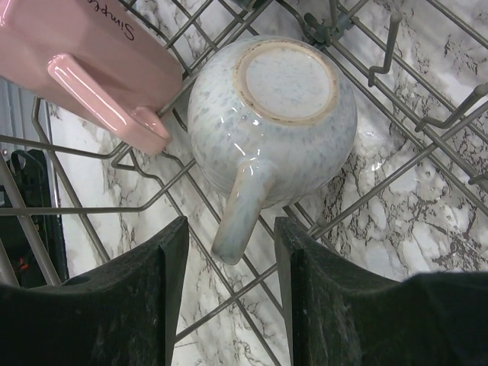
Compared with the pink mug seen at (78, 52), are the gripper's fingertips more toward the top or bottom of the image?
bottom

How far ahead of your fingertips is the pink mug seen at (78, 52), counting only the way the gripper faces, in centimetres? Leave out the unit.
7.2

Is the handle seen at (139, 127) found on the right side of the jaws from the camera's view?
no

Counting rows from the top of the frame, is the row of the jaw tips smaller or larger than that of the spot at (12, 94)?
larger

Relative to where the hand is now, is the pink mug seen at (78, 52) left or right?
left

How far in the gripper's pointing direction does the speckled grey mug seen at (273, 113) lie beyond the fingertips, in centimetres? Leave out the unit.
3.0

